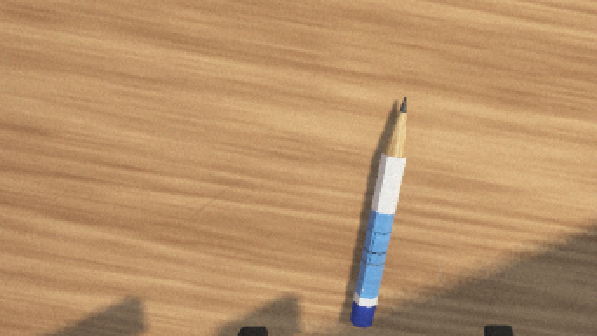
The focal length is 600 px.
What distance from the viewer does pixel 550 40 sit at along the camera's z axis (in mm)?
243

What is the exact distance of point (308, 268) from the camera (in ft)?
0.926

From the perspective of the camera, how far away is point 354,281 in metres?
0.280

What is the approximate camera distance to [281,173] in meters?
0.275

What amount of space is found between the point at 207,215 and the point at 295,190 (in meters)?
0.042

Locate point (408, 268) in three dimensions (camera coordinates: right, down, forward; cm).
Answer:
(5.1, 4.7, 27.5)

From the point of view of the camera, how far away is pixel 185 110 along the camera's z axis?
0.275 metres

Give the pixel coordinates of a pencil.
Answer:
(380, 223)

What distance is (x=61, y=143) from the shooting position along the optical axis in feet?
0.944

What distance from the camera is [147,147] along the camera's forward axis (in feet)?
0.925

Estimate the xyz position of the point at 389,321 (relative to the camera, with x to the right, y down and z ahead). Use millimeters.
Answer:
(43, 73, 282)

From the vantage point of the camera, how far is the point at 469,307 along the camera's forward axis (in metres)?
0.274
